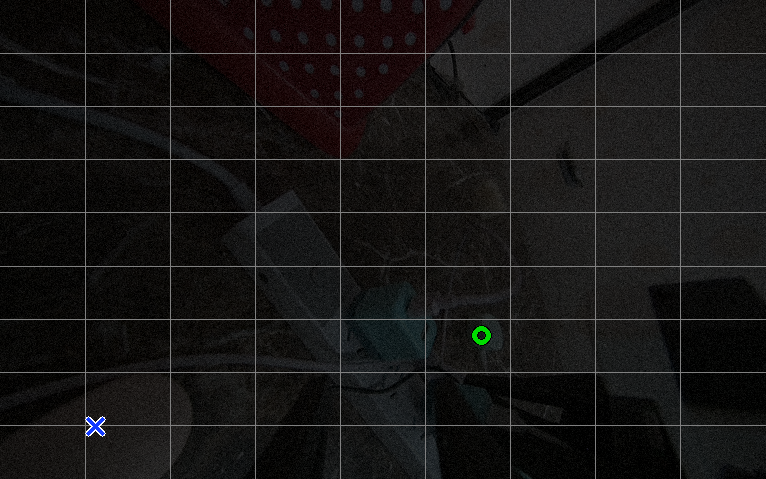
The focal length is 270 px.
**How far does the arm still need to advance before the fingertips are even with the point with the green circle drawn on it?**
About 180 mm

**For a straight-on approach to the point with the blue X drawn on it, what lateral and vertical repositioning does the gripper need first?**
102 mm left and 12 mm down

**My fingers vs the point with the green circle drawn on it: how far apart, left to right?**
125 mm right

